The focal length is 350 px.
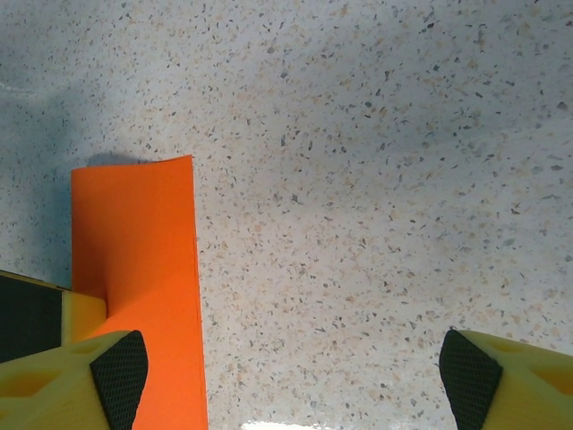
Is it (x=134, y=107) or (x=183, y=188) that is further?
(x=134, y=107)

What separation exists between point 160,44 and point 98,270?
156 mm

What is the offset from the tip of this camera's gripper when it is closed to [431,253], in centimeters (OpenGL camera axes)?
(6.3, 1.9, -6.4)

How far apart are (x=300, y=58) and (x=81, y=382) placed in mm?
173

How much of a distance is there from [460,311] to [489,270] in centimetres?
2.1

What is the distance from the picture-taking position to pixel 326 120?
0.588 feet

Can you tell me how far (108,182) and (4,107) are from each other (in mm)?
157

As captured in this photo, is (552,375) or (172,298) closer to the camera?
(552,375)

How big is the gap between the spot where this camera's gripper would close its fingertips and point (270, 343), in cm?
10.2

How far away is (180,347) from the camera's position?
214 millimetres

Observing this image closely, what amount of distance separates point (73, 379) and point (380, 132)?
0.496 ft

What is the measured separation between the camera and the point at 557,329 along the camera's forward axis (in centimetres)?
13.7

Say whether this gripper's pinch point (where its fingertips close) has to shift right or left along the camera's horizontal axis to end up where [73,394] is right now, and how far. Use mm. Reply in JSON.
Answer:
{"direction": "left", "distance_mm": 41}

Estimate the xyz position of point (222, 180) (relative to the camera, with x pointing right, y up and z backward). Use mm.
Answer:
(-38, 22, -205)

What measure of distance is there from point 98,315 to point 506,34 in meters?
0.256

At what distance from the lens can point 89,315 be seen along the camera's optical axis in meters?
0.200

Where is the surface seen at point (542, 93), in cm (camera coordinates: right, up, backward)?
(10.4, 5.1, -14.1)

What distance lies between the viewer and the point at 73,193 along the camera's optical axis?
9.90 inches

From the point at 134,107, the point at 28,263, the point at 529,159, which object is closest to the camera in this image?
the point at 529,159

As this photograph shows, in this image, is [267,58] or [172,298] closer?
[267,58]

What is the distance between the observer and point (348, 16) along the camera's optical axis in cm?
17.6

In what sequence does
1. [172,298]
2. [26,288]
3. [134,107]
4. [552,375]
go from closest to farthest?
[552,375] < [26,288] < [172,298] < [134,107]

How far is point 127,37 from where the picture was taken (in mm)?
241

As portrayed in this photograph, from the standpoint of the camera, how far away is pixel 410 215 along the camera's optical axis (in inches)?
6.34

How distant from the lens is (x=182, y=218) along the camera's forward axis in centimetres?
21.5

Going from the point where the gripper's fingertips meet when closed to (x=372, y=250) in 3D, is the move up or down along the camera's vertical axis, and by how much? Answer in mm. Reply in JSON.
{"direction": "up", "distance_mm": 19}

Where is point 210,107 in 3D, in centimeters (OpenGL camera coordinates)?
(-4.6, 6.7, -21.0)
